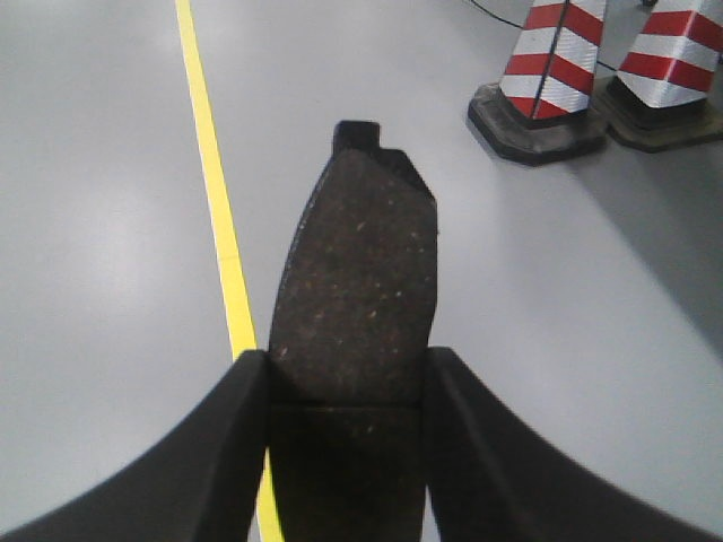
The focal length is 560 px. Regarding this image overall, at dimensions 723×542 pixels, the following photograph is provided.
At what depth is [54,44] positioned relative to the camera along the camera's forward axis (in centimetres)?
214.0

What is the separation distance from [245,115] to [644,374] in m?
1.350

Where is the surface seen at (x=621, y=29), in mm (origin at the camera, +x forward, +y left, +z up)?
(2207, -1080, 861)

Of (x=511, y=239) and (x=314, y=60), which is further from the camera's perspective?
(x=314, y=60)

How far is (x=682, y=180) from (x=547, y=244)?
51.2 cm

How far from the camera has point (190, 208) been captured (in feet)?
5.043

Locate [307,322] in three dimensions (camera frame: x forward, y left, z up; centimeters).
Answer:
(13.7, 1.0, -1.8)

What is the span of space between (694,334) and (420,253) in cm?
138.4

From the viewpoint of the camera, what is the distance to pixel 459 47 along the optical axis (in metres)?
2.105

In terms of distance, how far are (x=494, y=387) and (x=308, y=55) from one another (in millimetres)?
1423

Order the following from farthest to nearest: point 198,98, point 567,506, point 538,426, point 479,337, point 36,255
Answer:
point 198,98
point 36,255
point 479,337
point 538,426
point 567,506

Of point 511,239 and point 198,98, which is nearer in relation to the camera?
point 511,239

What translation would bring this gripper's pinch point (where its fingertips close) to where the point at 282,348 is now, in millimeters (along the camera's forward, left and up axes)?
(15, 16, 6)

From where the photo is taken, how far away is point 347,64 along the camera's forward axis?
6.669 feet

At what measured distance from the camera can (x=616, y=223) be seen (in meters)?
1.503

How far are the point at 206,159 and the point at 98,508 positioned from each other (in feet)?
5.522

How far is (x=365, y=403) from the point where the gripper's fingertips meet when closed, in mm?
14

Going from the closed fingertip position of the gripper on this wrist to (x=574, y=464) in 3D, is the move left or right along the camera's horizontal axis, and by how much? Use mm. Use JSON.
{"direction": "right", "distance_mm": 31}

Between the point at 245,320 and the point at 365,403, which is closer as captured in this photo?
the point at 365,403

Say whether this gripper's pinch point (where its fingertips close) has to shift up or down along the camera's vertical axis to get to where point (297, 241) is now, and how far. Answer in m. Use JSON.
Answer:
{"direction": "up", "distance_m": 0.032}

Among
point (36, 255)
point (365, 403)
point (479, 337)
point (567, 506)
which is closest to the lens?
point (567, 506)

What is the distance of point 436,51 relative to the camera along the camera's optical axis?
6.866 feet

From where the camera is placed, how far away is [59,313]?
1.314 metres

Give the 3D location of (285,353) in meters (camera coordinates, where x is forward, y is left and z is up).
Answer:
(0.135, 0.015, -0.026)

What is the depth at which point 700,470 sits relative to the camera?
3.522ft

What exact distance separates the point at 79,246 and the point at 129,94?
2.273 feet

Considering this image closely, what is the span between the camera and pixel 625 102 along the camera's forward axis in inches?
70.11
